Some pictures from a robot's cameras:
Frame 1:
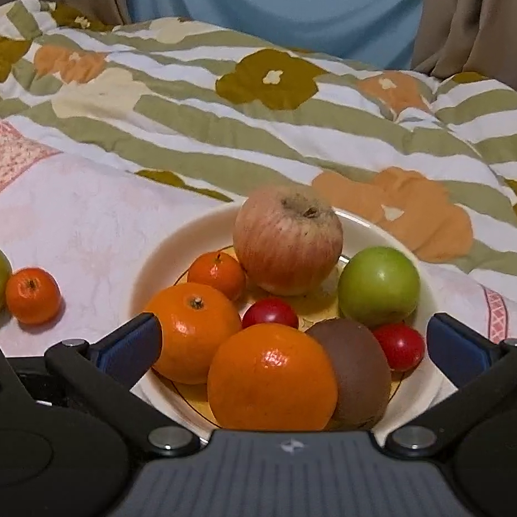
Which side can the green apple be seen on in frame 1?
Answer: Right
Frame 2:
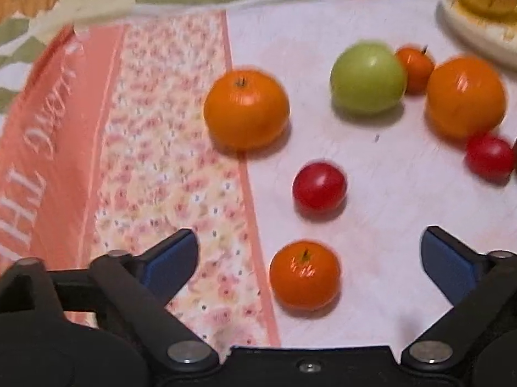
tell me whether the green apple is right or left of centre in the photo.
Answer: Right
